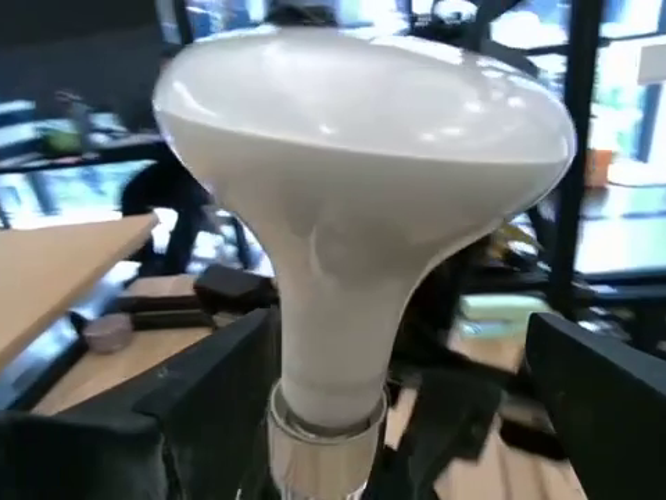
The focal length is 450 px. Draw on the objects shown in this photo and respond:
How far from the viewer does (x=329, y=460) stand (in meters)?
0.137

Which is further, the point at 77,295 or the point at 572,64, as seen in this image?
the point at 77,295

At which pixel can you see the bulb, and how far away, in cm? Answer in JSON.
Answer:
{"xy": [362, 181], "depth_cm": 9.1}

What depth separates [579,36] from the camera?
1.590ft

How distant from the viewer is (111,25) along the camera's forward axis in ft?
9.171

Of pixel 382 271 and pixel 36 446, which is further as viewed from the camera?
pixel 382 271

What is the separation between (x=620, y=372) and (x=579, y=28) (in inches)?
21.18

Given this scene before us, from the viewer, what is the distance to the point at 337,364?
12.4 centimetres

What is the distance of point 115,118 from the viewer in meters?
2.361

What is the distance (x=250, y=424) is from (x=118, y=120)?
2614 millimetres

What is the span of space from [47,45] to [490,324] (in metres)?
3.302

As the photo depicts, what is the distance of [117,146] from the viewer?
6.967 ft

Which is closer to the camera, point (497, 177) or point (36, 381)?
point (497, 177)

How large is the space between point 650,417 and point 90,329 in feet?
2.593

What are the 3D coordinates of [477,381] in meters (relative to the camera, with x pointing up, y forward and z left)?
(-0.050, 0.169, -0.056)

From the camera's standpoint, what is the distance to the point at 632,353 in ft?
0.255

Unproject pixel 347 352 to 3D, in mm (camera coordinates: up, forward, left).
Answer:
(-28, 121, -4)

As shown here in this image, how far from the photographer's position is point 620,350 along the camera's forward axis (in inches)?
3.07
